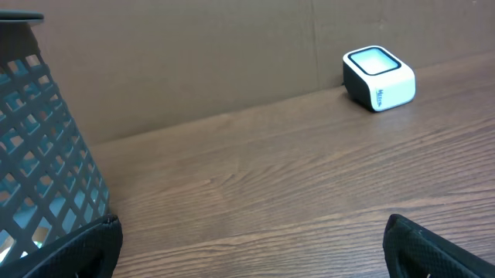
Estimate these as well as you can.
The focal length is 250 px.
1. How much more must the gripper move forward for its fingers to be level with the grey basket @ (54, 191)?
11.9 centimetres
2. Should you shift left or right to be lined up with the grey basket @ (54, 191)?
left
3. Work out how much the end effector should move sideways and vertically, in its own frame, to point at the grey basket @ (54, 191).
left: 18.3 centimetres, then down: 7.6 centimetres
